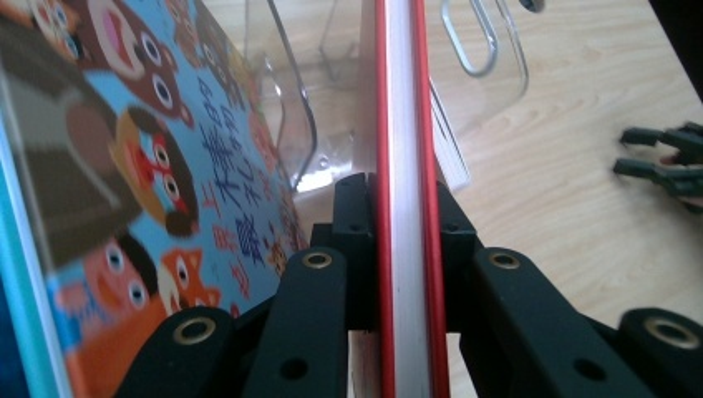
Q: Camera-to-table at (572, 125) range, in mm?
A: About 467 mm.
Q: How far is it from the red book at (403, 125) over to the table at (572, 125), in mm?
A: About 480 mm.
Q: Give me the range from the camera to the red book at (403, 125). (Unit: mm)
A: About 83 mm.
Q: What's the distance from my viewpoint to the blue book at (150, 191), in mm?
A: About 104 mm.
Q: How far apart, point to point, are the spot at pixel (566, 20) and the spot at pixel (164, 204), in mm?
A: About 607 mm.
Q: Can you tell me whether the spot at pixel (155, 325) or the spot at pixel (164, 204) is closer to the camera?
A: The spot at pixel (155, 325).
